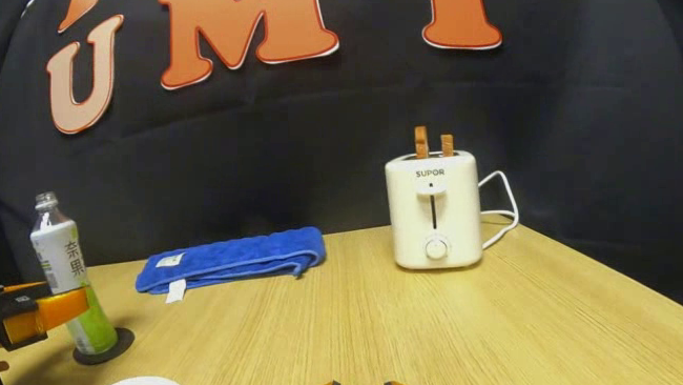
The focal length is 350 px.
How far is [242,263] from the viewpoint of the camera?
0.53 metres

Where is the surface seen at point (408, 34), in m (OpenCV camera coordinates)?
(0.126, -0.363, 0.598)

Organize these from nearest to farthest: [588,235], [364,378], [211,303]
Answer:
[364,378]
[211,303]
[588,235]

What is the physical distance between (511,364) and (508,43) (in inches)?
25.99

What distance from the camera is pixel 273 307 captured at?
39.2 cm

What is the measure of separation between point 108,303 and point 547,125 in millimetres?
932

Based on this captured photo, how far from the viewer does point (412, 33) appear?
596 millimetres

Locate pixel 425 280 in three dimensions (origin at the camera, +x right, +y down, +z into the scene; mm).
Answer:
(108, 126, 411)

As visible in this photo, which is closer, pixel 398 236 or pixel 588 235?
pixel 398 236

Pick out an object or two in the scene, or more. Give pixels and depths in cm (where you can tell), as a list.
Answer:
- folded blue towel (229, 257): 56.4 cm
- bottle (63, 267)
- wooden table (523, 346): 22.3 cm
- cream toaster (433, 209): 42.5 cm

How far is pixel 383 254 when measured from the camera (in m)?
0.54

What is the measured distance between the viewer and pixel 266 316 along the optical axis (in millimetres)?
367

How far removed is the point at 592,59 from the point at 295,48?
0.60m

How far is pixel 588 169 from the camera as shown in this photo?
0.55 meters

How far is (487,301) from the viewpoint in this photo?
0.32 meters

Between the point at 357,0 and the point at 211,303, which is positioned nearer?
the point at 211,303

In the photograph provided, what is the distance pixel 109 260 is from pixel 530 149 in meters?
1.05

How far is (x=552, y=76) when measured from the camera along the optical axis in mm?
576
